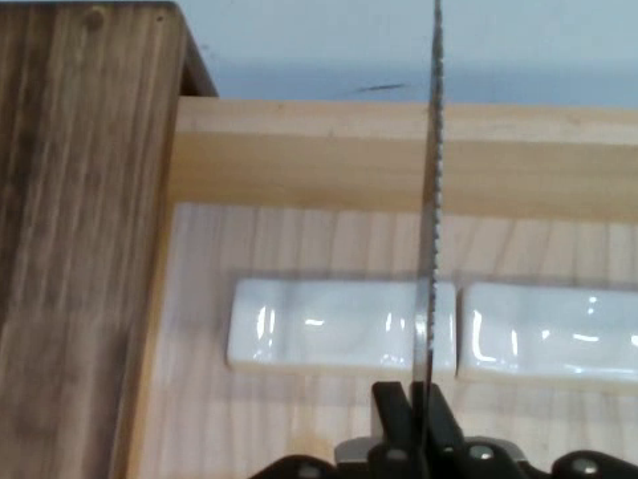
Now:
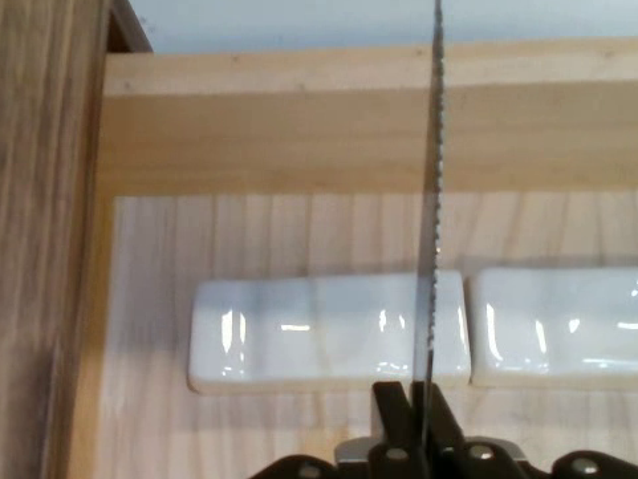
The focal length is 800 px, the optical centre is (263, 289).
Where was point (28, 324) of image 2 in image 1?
[112, 310]
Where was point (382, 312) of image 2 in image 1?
[389, 314]
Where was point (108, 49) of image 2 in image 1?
[180, 93]
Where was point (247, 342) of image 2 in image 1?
[275, 332]
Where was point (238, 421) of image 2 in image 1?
[264, 395]
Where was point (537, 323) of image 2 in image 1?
[515, 330]
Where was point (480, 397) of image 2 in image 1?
[463, 389]
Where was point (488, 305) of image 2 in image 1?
[476, 314]
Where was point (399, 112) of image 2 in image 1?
[410, 156]
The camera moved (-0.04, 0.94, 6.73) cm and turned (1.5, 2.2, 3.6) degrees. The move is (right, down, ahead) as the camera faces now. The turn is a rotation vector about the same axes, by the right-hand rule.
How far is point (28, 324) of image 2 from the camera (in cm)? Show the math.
Match in image 1: (112, 310)
Lens distortion: small
Without the rotation = (112, 310) rotated by (-1.5, -2.2, -3.6) degrees = (82, 342)
Shift in x = 82 - 28 = 54 px
Pixels from centre = 82 - 263 = -181 px
Depth = (focal length · move right - pixels from centre · move ahead) / shift = (800 · (-0.04) - (-181) · 6.73) / 54 = (-32 - (-1218.13)) / 54 = 1186.13 / 54 = 22.0 cm
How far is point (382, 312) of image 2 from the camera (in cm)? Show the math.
Match in image 1: (389, 314)
Lens distortion: small
Without the rotation = (389, 314) rotated by (-1.5, -2.2, -3.6) degrees = (360, 328)
Shift in x = 360 - 382 = -22 px
Pixels from centre = 360 - 263 = 97 px
Depth = (focal length · move right - pixels from centre · move ahead) / shift = (800 · (-0.04) - 97 · 6.73) / (-22) = (-32 - 652.81) / (-22) = -684.81 / (-22) = 31.1 cm
